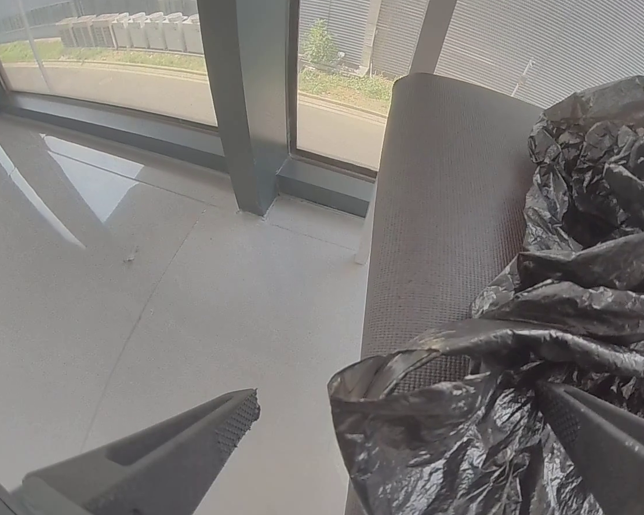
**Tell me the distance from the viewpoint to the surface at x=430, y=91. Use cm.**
Estimated at 23.4 cm.

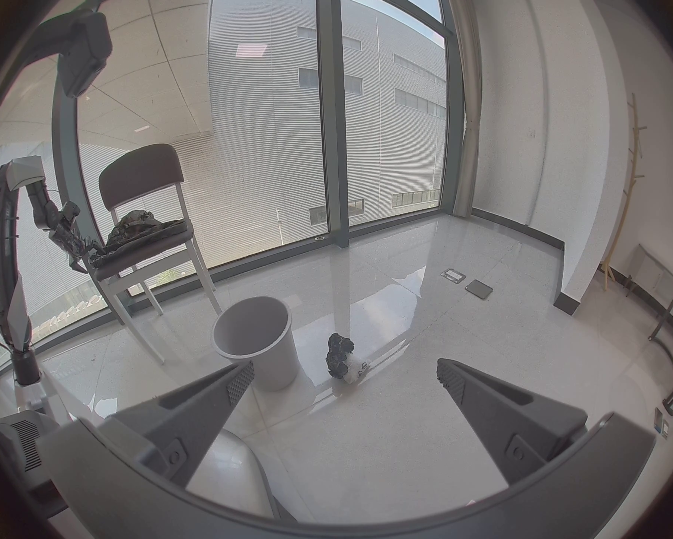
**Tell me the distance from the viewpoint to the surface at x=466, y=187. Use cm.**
Estimated at 173.3 cm.

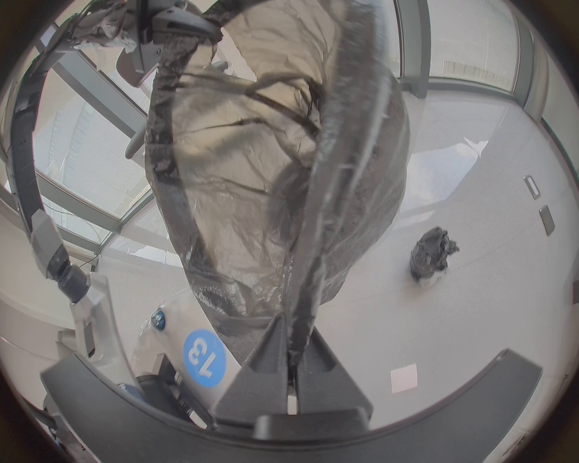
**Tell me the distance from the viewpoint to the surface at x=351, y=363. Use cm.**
Estimated at 31.2 cm.

